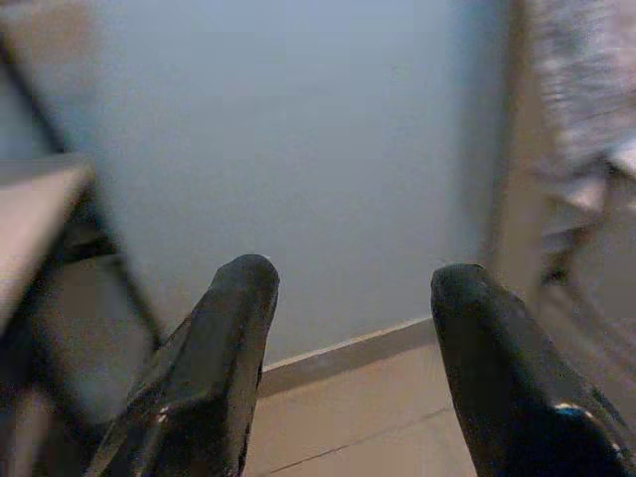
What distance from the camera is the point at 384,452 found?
81.1 cm

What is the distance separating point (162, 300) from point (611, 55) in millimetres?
826

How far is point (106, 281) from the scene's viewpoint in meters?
0.710

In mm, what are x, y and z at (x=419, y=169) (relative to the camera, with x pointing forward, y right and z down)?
(784, 190, -132)

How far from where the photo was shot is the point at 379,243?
83.1 centimetres

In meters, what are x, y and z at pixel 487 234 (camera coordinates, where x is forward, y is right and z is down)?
(0.854, 0.350, -0.008)

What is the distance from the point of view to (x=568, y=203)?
0.597m

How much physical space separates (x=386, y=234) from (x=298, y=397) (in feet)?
1.366

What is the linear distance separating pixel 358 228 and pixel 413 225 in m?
0.124

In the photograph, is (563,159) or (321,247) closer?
(563,159)

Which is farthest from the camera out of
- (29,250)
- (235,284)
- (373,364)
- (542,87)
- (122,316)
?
(373,364)

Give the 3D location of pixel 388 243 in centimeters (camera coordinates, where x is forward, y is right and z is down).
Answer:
(83.8, 13.7, 1.3)

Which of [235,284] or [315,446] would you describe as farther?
[315,446]

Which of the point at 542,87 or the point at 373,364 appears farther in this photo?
the point at 373,364

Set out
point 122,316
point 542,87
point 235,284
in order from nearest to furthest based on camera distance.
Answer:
point 235,284
point 542,87
point 122,316

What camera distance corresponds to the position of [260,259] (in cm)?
9.7

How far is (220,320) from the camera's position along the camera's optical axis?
0.069m

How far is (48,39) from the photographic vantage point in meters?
0.506

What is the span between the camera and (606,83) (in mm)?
541

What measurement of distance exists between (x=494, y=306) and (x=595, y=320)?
70.5cm

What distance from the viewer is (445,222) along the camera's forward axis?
2.802 feet
